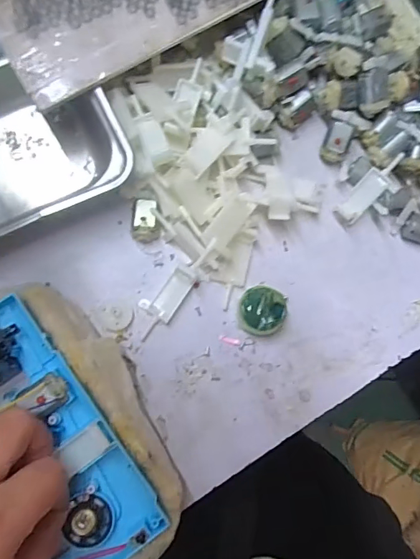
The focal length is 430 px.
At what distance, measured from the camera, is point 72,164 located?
0.311 metres

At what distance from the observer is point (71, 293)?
30.7 centimetres

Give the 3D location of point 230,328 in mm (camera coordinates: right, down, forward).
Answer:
(15, 35, 309)

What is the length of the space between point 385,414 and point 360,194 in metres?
0.812

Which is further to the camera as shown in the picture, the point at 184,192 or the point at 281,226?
the point at 281,226

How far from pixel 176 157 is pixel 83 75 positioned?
0.078 meters

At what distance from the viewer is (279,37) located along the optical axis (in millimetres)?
306

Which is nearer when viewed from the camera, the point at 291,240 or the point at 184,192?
the point at 184,192

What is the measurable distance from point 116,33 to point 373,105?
0.598ft

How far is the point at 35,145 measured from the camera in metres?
0.311

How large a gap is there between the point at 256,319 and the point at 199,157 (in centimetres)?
11.5

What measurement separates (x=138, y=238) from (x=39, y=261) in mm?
72

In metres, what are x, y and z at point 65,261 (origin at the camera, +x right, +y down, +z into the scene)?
(-0.104, -0.013, 0.311)

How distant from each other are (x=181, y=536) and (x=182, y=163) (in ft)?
0.897

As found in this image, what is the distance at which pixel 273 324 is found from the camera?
0.297m

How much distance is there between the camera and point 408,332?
0.322 meters

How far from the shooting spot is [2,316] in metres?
0.262

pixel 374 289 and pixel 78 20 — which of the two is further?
pixel 374 289

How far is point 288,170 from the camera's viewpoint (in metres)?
0.334

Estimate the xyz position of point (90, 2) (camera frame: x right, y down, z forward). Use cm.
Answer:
(-7.8, -18.0, 28.2)

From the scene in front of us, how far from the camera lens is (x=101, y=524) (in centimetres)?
24.7

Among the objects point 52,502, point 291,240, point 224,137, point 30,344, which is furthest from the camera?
point 291,240

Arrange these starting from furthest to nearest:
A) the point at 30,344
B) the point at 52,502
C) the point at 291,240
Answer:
1. the point at 291,240
2. the point at 30,344
3. the point at 52,502
